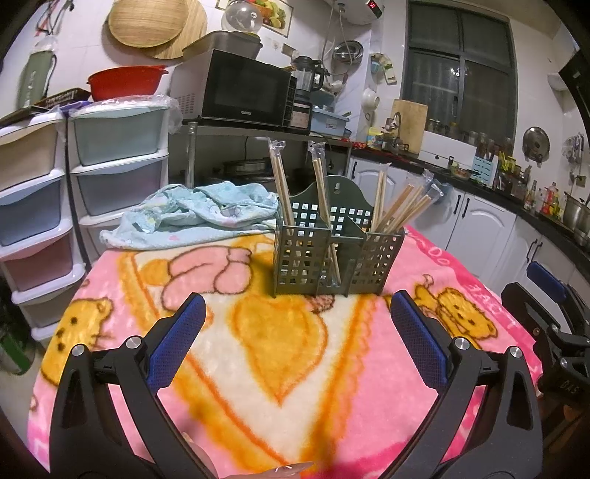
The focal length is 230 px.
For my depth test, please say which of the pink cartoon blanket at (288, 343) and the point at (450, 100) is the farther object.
The point at (450, 100).
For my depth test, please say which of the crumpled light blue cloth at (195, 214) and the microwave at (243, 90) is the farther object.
The microwave.
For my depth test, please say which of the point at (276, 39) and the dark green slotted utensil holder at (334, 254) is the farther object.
The point at (276, 39).
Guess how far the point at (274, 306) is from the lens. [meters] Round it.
Roughly 0.29 meters.
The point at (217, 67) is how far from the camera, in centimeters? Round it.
Roughly 58 centimeters.
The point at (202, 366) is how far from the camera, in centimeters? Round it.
Roughly 19 centimeters.
